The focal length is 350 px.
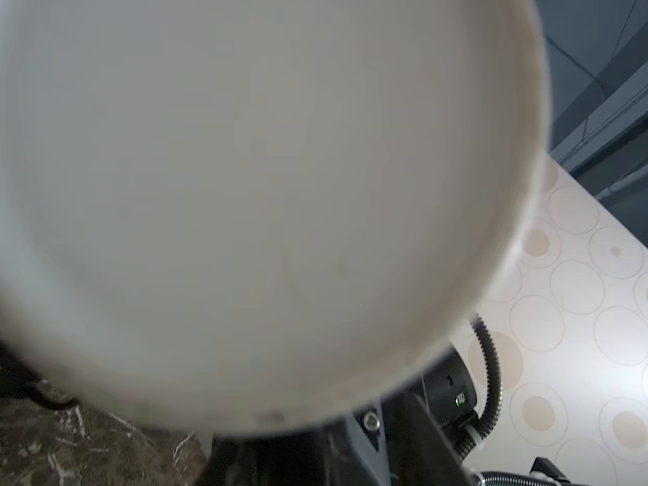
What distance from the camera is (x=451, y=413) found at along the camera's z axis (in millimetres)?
243

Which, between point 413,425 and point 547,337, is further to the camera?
point 547,337

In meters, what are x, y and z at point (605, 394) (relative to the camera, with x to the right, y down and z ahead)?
(0.537, 0.267, 0.671)

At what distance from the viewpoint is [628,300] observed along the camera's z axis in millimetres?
702

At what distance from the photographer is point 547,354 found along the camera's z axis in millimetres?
696

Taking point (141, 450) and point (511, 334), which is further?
point (511, 334)

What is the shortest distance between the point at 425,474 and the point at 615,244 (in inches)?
35.08

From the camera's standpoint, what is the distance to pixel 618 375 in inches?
26.61

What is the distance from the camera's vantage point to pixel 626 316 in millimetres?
696

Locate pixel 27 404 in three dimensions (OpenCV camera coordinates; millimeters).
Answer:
(-347, 175, 423)

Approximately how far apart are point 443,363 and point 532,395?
0.581 meters

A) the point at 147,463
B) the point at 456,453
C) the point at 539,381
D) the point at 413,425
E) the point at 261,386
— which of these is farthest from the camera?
the point at 539,381

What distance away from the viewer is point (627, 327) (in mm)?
692

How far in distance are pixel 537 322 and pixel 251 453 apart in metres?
0.782

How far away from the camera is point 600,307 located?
0.705 m

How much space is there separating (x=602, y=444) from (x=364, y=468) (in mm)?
771

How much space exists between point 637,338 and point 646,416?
13.1 cm

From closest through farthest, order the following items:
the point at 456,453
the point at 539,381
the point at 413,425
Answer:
1. the point at 413,425
2. the point at 456,453
3. the point at 539,381

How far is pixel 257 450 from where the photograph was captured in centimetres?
8.3

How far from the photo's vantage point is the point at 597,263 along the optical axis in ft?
2.374

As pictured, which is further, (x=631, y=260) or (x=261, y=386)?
(x=631, y=260)

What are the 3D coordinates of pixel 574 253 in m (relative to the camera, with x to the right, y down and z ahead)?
(0.532, 0.020, 0.733)

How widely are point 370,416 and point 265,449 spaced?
81 mm
